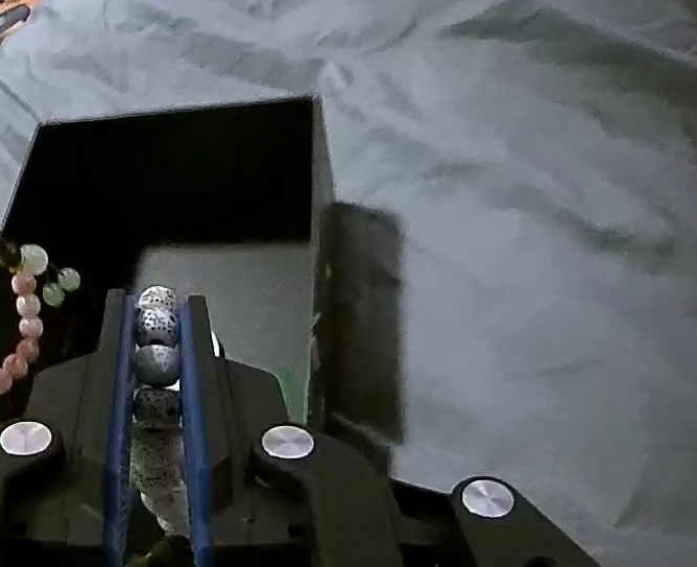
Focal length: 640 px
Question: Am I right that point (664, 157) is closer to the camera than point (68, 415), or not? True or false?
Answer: false

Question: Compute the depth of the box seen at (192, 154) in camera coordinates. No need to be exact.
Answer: 25 cm

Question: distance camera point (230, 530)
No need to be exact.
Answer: 7 cm

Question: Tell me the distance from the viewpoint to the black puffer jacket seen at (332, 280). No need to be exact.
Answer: not found

